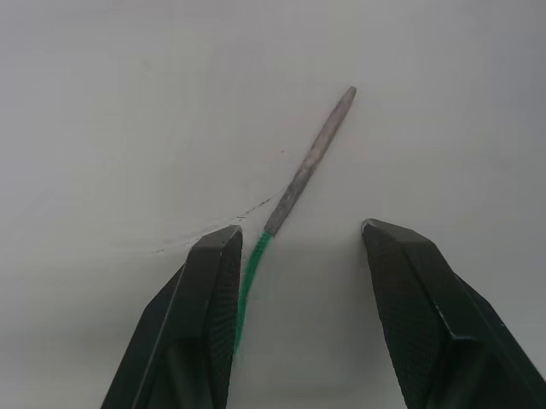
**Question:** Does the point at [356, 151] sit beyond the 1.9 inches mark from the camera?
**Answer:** yes

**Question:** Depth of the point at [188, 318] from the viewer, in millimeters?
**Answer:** 60

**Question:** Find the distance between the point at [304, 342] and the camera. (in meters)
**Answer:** 0.095

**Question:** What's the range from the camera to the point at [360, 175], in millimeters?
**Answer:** 105

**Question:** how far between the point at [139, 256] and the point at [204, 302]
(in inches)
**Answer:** 2.0

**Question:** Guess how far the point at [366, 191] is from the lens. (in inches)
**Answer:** 4.1

